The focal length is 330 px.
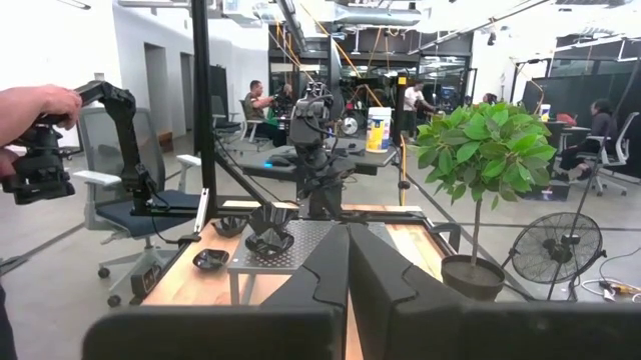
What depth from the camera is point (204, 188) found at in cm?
105.5

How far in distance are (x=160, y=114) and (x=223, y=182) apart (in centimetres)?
536.7

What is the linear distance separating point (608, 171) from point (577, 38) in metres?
2.064

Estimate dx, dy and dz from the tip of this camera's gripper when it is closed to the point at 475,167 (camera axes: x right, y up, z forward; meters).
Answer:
(0.244, 0.042, 0.412)

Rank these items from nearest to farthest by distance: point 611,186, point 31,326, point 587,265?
point 31,326
point 587,265
point 611,186

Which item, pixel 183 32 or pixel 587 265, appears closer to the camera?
pixel 587 265

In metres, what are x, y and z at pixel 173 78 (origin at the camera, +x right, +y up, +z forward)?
(-2.622, 1.903, 5.915)

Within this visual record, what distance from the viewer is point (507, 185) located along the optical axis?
1.662 feet

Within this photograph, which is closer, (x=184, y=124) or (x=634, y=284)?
(x=634, y=284)

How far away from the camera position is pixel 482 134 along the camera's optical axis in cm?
50.4

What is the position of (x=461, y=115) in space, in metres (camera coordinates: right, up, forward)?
(0.244, 0.114, 0.549)

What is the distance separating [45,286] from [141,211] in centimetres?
155.8

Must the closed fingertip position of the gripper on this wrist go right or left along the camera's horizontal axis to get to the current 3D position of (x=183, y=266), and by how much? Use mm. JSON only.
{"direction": "left", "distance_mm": 338}

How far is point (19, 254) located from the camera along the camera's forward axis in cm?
238.4

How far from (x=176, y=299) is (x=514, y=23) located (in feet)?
20.371

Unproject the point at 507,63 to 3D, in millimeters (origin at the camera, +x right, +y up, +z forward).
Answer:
(3066, 1920, 5195)

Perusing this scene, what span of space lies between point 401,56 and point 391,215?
5365 mm

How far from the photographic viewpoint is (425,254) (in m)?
0.890

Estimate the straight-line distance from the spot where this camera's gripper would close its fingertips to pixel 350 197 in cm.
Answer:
340.8

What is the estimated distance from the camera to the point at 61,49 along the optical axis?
4283 mm

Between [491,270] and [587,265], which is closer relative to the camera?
[491,270]

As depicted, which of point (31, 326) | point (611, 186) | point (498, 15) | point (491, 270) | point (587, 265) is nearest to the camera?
point (491, 270)

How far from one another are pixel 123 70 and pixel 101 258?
3.888 meters

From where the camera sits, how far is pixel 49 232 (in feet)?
9.003

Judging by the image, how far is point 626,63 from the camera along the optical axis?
461.3 cm

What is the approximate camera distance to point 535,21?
497.0 cm

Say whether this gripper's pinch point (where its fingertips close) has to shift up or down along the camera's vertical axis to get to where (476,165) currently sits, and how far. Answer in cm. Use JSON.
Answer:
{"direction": "up", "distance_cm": 4.6}
